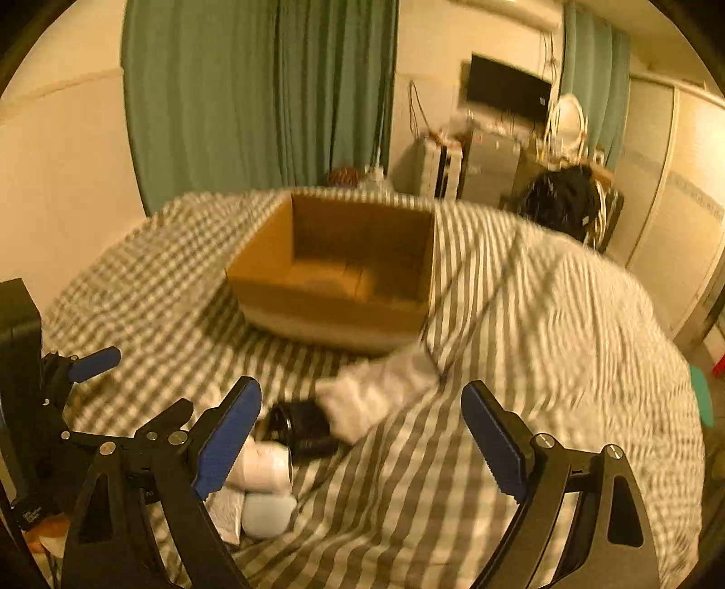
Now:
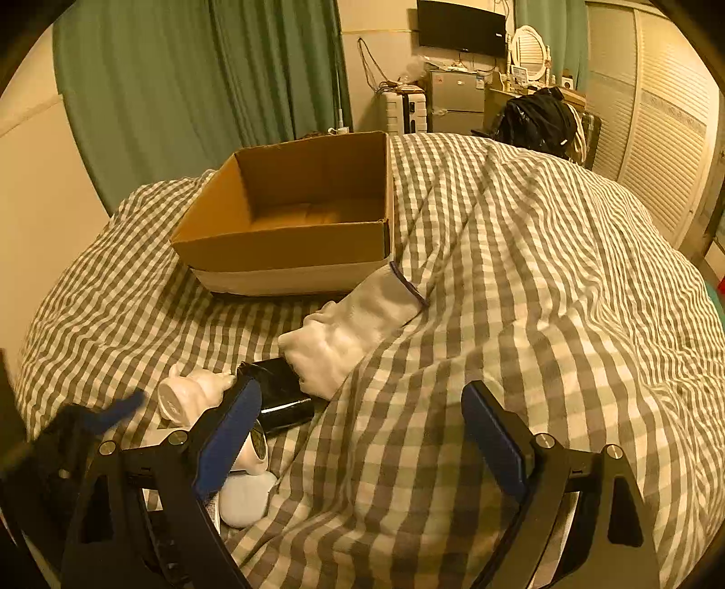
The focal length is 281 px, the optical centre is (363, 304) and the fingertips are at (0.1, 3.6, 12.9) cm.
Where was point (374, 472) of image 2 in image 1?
[398, 505]
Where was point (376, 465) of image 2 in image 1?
[400, 500]
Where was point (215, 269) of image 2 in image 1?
[261, 307]
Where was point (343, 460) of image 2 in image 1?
[365, 494]
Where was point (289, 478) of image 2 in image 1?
[313, 502]
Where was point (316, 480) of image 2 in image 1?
[337, 507]
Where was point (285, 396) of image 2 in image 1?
[313, 433]
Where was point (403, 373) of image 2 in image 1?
[422, 434]
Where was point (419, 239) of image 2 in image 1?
[445, 316]
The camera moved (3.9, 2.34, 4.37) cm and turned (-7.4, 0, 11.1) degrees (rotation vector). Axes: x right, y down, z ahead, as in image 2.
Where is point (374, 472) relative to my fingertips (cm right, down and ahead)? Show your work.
Same point in image 1: (398, 505)
Lens distortion: too large to triangulate
Depth by eye ≈ 11.0 cm
Right of the camera ≈ 0.5 cm
Down from the camera ≈ 7.6 cm
From the fingertips = (right, down, depth) - fingertips = (0.5, 7.6, 11.0) - (0.1, 3.6, 12.9) = (0.4, 4.0, -1.9) cm
Between the fingers? no
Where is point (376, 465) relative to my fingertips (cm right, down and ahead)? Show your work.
Same point in image 1: (400, 500)
Lens distortion: too large to triangulate
Depth by eye ≈ 11.3 cm
Right of the camera ≈ 0.6 cm
Down from the camera ≈ 7.3 cm
From the fingertips = (right, down, depth) - fingertips = (0.6, 7.3, 11.3) - (0.1, 3.6, 12.9) = (0.5, 3.7, -1.6) cm
Between the fingers? no
